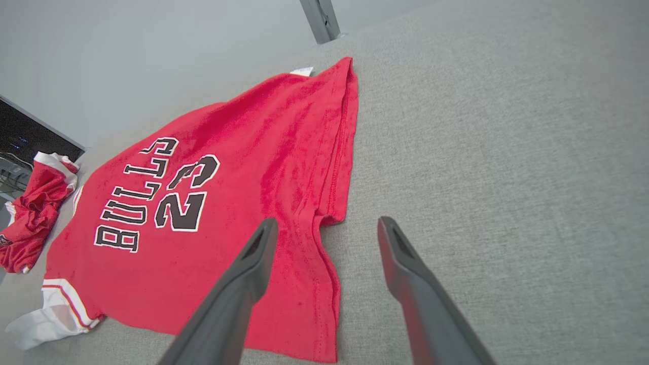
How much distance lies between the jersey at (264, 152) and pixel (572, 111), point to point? 25.9 centimetres.
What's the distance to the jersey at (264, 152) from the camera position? 25.5 centimetres.
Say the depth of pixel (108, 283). 25.6 centimetres.
